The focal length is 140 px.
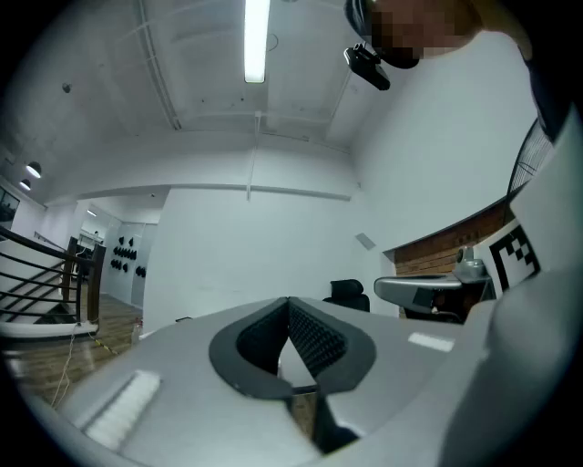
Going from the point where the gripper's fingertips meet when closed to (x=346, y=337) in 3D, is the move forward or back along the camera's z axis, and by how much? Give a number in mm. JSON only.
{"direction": "back", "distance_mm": 53}

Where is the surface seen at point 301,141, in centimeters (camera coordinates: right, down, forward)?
(18.3, -136.8, 187.6)

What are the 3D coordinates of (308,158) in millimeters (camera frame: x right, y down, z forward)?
(268, -1019, 1770)

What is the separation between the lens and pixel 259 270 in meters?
1.254

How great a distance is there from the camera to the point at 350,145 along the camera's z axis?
1938 millimetres

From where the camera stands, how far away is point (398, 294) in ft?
0.417

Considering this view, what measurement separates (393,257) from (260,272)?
145.5 cm

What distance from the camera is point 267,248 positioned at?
1335mm

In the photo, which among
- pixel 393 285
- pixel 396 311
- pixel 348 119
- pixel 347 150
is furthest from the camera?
pixel 347 150

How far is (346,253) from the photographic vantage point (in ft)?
4.746

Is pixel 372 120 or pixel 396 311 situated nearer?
pixel 396 311

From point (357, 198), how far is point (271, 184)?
1101 millimetres

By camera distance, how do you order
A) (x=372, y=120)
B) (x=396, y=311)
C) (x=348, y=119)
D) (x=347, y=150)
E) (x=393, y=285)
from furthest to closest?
1. (x=347, y=150)
2. (x=348, y=119)
3. (x=372, y=120)
4. (x=396, y=311)
5. (x=393, y=285)

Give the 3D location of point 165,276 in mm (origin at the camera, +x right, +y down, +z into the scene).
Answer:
(-1243, 457, 1066)

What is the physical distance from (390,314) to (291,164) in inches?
86.90

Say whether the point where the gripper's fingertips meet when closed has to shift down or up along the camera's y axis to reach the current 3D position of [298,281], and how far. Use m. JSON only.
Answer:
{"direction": "down", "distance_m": 0.428}

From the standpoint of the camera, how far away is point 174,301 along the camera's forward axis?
3.318ft

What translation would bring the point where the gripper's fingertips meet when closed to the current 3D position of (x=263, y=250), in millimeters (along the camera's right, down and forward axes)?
(-256, 133, 1212)

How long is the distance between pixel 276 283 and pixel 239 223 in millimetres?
704

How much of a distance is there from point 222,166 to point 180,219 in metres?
0.815

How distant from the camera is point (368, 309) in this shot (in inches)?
45.83

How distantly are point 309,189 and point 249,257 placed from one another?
1025mm

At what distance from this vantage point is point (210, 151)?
1.603m

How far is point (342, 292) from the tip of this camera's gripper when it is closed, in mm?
1249

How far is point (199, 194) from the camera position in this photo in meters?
1.412

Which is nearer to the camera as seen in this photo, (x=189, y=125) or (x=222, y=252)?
(x=222, y=252)
